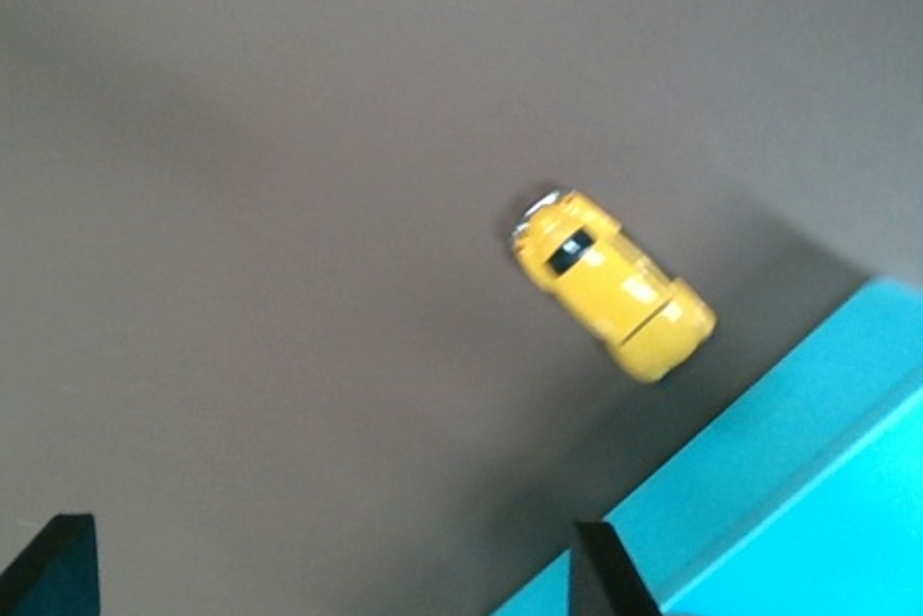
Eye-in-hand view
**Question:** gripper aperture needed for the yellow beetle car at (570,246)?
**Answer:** roughly 1.7 in

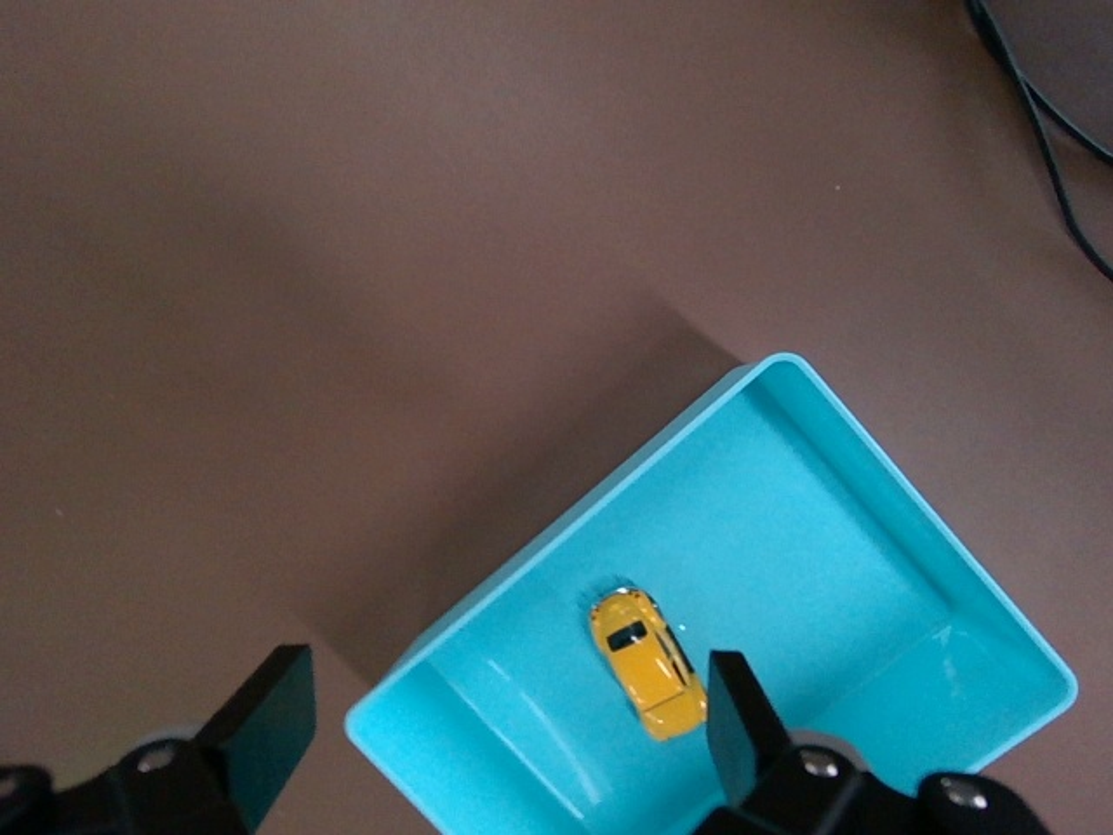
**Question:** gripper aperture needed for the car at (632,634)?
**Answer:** roughly 1.8 in

